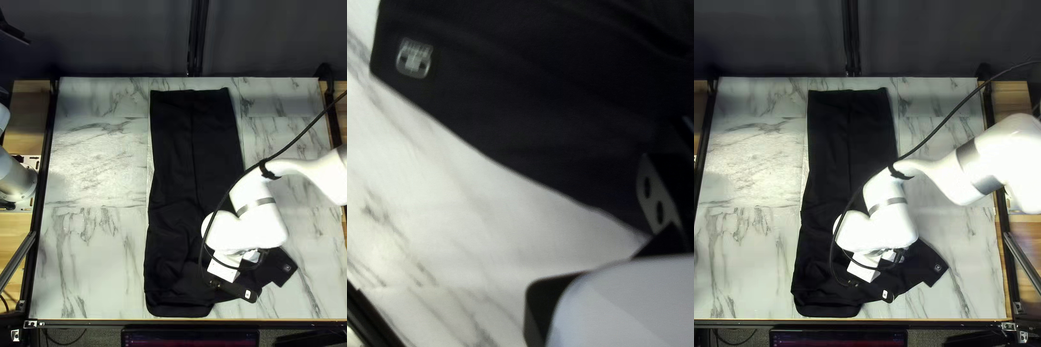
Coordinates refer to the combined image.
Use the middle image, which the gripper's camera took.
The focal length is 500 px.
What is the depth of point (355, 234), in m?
0.372
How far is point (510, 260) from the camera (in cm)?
32.3
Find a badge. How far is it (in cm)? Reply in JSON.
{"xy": [414, 58], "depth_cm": 24.4}
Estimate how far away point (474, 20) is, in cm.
22.0
